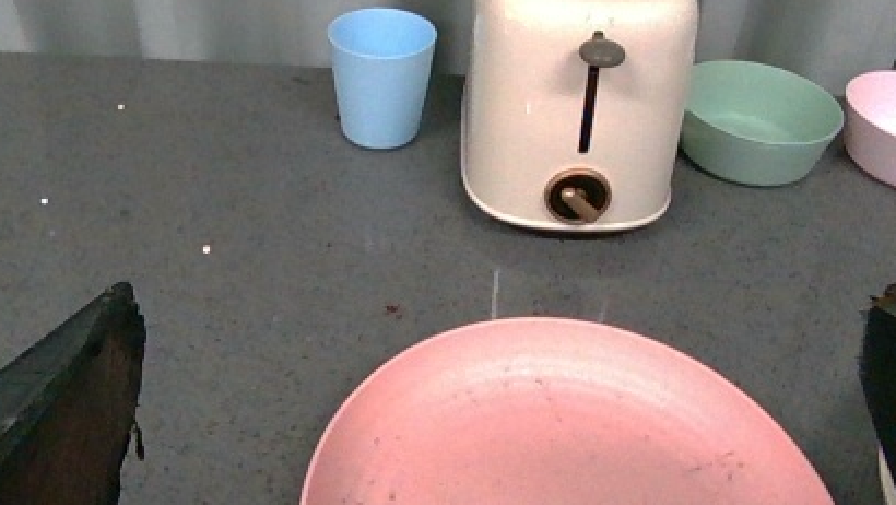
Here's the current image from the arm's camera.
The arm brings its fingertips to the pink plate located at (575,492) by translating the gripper 63 mm to the right, 276 mm down and 187 mm forward.
